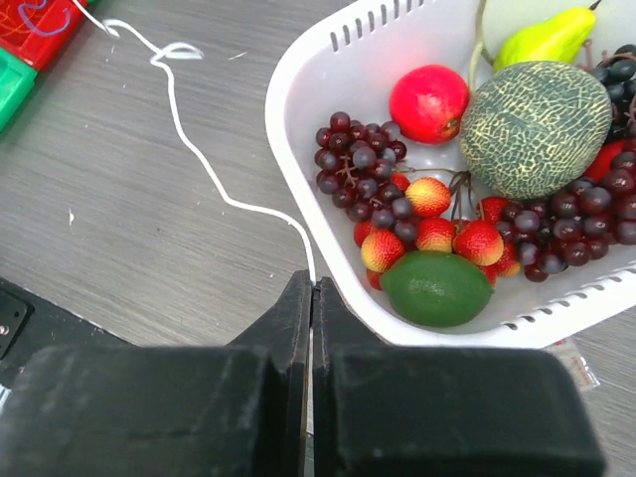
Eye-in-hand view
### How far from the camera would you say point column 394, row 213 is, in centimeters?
Estimated at 34cm.

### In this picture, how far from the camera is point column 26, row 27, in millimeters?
I'd estimate 502mm.

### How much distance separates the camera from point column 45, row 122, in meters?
Close to 0.52m.

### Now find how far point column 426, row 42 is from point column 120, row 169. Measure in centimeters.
Straight line: 38cm.

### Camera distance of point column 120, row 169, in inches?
I'd estimate 19in.

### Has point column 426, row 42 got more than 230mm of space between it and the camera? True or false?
True.

